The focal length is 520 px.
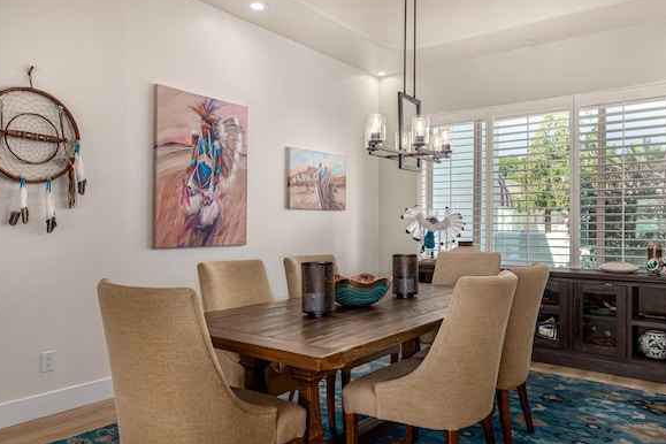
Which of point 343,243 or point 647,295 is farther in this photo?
point 343,243

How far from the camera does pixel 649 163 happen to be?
4.34m

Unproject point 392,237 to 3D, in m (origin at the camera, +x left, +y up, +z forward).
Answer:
(-0.67, -0.18, 5.89)

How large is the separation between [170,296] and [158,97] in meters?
2.43

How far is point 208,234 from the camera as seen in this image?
3.97 m

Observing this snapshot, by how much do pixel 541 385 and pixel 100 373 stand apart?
3.02 meters

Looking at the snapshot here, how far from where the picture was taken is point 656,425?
117 inches

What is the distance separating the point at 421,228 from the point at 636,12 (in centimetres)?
247

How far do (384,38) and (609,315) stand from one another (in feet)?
10.2

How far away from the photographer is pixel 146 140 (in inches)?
142

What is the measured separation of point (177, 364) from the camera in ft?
5.27

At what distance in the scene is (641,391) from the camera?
3.62 metres

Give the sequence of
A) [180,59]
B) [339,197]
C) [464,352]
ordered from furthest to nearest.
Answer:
1. [339,197]
2. [180,59]
3. [464,352]

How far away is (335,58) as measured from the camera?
5329mm

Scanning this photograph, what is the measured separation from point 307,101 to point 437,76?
1.49m

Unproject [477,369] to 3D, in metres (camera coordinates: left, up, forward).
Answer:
(-0.58, -0.59, 2.07)

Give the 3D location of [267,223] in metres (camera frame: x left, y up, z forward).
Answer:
(0.57, -0.02, 4.56)

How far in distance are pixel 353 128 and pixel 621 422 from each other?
12.2 feet

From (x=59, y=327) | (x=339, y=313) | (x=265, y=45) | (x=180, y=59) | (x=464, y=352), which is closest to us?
(x=464, y=352)

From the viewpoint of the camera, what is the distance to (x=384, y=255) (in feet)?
19.5

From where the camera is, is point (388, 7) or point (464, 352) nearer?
point (464, 352)

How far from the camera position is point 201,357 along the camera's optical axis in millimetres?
1627

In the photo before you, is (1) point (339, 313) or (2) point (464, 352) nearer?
(2) point (464, 352)
